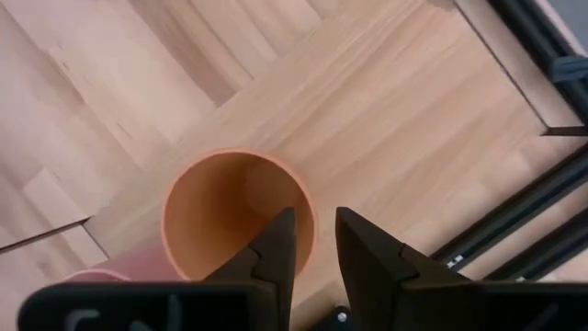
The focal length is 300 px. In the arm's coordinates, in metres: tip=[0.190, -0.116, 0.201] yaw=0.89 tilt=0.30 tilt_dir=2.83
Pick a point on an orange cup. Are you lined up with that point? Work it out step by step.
Orange cup: pixel (233, 191)
Where the gripper would land: (322, 173)
Gap right in the image ≈ -0.077 m
Gap up in the image ≈ -0.015 m
Image right, in the arm's axes = (cos(yaw), sin(yaw)) = (cos(0.89), sin(0.89)) = (0.629, 0.777)
Image up, in the arm's axes = (-sin(yaw), cos(yaw)) = (-0.777, 0.629)
Move = gap right × image right + gap up × image up = -0.077 × (0.629, 0.777) + (-0.015) × (-0.777, 0.629) = (-0.037, -0.069) m
Target = tip + move = (0.190, -0.116) + (-0.037, -0.069) = (0.153, -0.185) m
Length of the move = √((-0.037)² + (-0.069)²) = 0.078 m
Lined up (within 0.02 m)? 0.078 ≥ 0.02, so no
